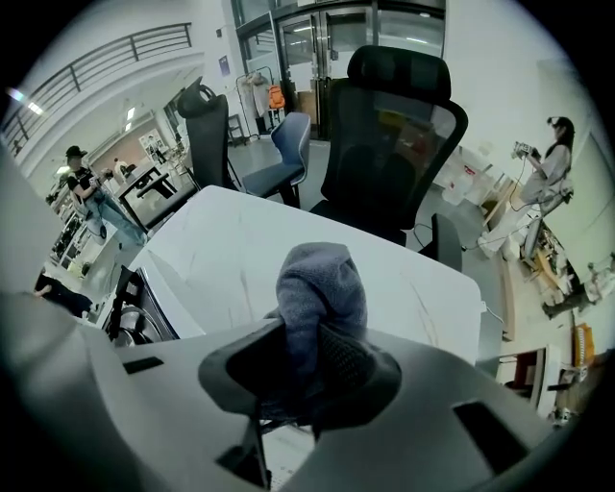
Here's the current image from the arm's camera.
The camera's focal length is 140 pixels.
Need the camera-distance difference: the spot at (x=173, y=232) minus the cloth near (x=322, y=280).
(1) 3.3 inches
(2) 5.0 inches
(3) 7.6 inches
(3)
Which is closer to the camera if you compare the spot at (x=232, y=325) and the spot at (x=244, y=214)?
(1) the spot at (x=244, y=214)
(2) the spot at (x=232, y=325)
(2)
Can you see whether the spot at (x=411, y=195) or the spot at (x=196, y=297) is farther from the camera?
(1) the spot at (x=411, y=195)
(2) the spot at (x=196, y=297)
(1)
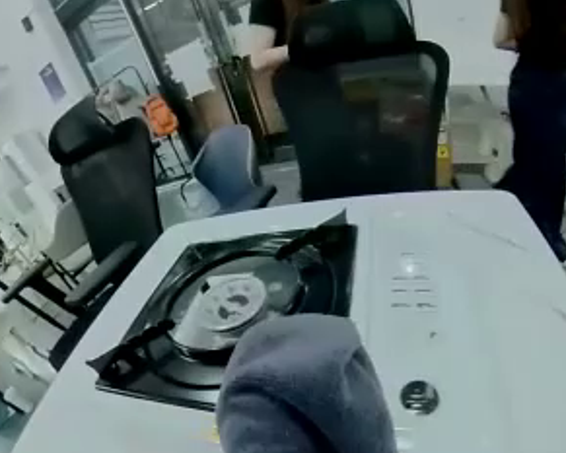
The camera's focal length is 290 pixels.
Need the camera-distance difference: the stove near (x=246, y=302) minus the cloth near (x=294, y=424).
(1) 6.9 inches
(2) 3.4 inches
(1)
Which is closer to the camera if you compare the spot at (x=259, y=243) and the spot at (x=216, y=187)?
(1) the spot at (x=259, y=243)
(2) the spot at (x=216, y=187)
(1)
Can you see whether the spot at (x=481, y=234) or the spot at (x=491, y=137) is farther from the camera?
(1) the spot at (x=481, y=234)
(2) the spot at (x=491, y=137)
(2)
